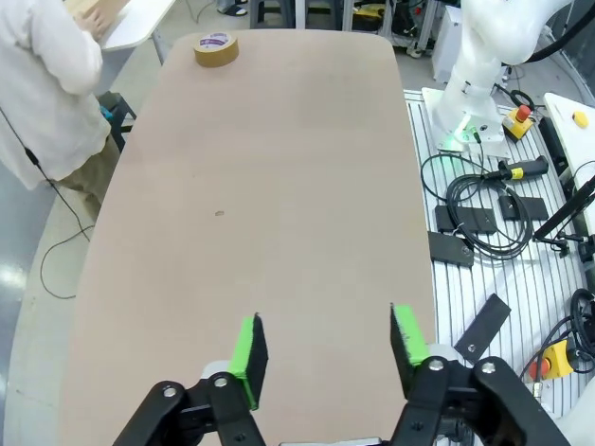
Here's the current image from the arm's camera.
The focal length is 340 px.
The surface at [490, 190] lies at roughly 77.2 cm from the camera.
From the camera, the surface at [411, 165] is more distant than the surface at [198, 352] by 15.6 cm.
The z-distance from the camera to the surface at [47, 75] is 57.0 cm.
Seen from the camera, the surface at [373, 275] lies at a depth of 52.4 cm.
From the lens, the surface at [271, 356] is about 46.8 cm away.
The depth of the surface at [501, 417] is 7.3 cm.
